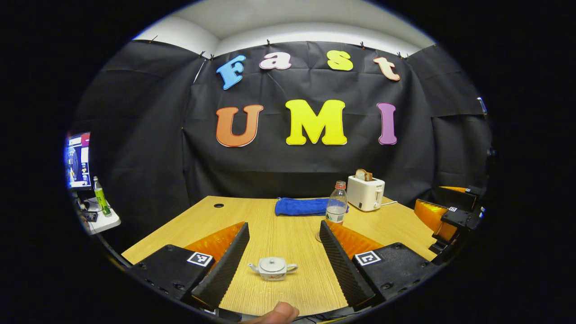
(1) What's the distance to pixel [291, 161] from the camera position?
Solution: 76 centimeters
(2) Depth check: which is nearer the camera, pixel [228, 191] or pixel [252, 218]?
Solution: Pixel [252, 218]
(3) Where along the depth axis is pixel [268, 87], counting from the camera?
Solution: 78 centimeters
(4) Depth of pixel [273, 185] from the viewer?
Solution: 77 centimeters
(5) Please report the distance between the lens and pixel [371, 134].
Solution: 71 centimeters
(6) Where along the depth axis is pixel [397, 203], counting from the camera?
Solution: 59 centimeters
